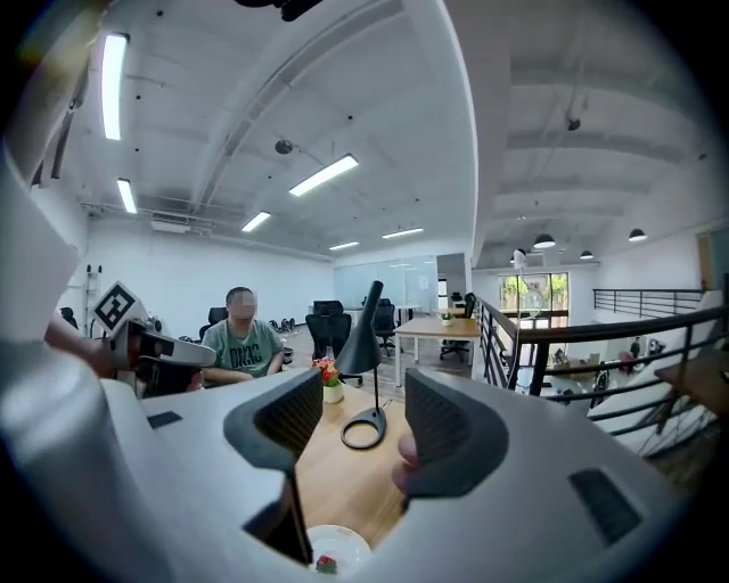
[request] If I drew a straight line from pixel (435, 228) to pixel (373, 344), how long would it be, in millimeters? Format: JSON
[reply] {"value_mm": 5427}
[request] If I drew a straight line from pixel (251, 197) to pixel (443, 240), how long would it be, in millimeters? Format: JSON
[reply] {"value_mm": 5462}
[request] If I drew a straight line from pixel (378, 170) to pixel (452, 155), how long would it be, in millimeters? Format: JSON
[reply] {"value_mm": 1449}
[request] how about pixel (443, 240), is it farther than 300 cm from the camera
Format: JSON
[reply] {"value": true}
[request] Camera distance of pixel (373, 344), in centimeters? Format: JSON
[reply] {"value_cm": 48.6}
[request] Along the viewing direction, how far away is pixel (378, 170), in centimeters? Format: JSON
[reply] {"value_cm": 306.3}
